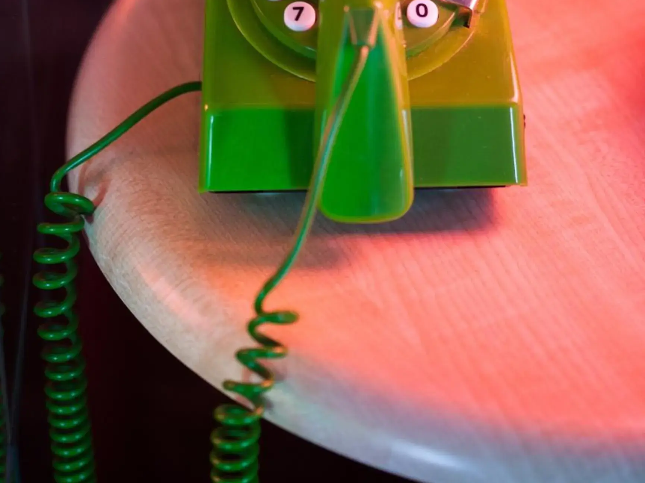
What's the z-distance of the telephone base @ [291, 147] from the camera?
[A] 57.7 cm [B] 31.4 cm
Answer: A
